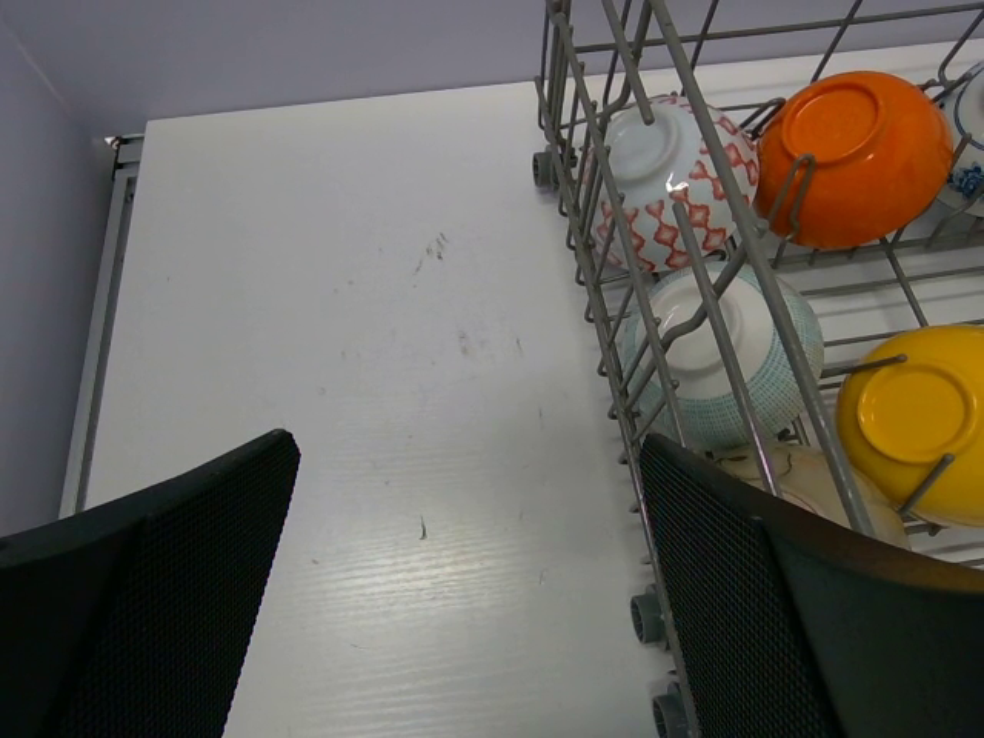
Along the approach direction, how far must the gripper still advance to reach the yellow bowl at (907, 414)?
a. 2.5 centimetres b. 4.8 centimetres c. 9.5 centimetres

c. 9.5 centimetres

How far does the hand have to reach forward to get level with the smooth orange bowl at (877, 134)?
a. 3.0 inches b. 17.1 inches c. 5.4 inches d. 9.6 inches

d. 9.6 inches

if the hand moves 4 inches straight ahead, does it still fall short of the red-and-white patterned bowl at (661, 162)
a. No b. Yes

b. Yes

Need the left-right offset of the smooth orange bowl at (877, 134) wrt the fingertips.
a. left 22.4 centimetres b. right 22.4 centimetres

b. right 22.4 centimetres

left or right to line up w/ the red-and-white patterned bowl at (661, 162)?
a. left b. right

b. right

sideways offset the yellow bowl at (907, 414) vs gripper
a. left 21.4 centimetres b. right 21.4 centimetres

b. right 21.4 centimetres

